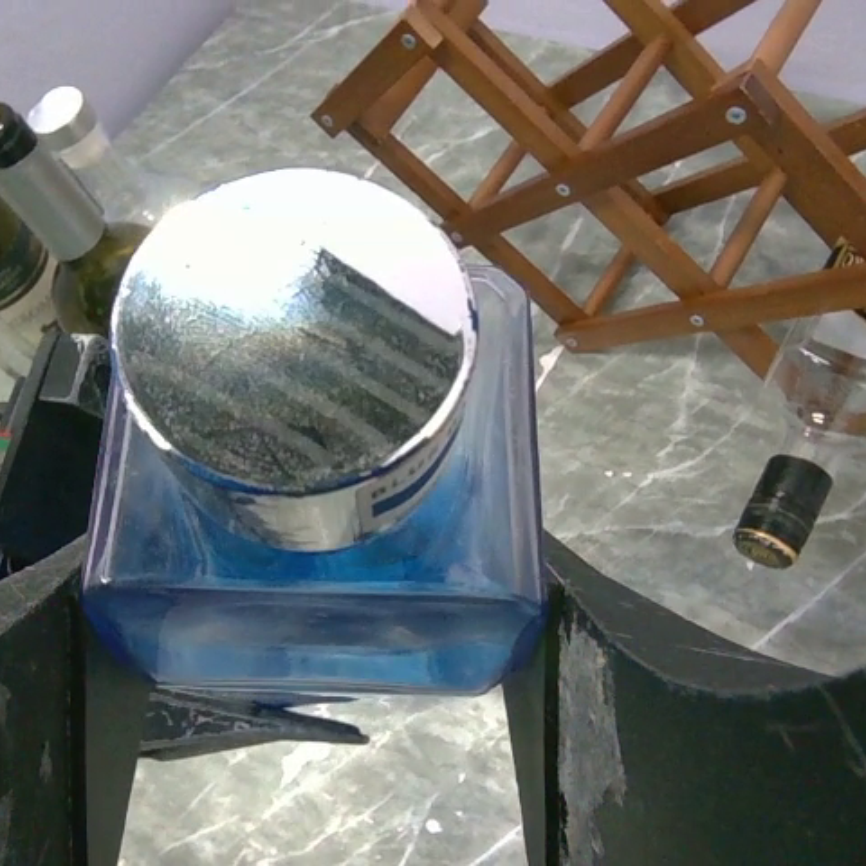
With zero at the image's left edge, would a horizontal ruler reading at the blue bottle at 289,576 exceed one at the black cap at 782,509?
No.
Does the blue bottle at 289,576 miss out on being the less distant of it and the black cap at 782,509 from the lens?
No.
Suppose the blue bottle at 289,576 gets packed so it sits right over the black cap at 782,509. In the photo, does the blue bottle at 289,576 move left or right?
Right.
